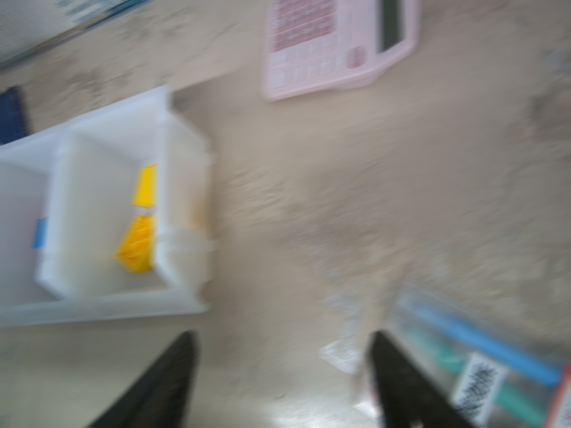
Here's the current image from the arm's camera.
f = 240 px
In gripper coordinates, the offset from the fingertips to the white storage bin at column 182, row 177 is 0.09 m left, 0.01 m up and 0.14 m forward.
